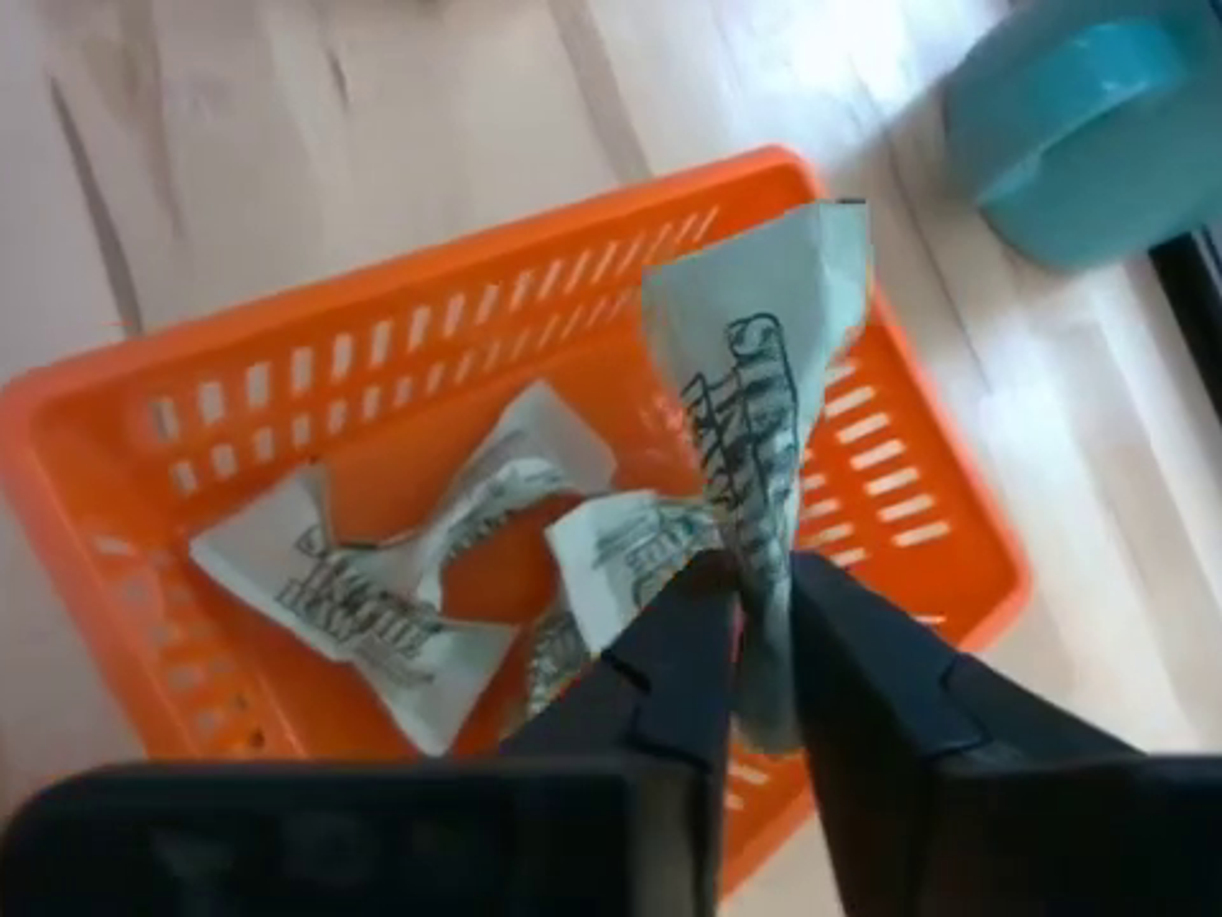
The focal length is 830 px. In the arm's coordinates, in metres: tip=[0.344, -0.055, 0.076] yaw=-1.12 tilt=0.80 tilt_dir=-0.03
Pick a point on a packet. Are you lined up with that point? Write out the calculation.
Packet: at (762, 548)
Where the gripper would land if it went straight down: (588, 648)
Error right in the picture ~ -0.008 m, after correcting for the viewing angle (in raw pixels, the point is right of the landing spot)
Error up in the picture ~ 0.004 m
Picture right, in the arm's axes = (cos(yaw), sin(yaw)) = (cos(-1.12), sin(-1.12)) = (0.436, -0.900)
Picture up, in the arm's axes = (-sin(yaw), cos(yaw)) = (0.900, 0.436)
Move = error right * picture right + error up * picture up = -0.008 * (0.436, -0.900) + 0.004 * (0.900, 0.436) = (0.000, 0.009) m
Target = tip + move = (0.344, -0.055) + (0.000, 0.009) = (0.344, -0.046) m
Length of the move = sqrt(0.000**2 + 0.009**2) = 0.009 m
Lined up (within 0.02 m)? 0.009 < 0.02, so yes
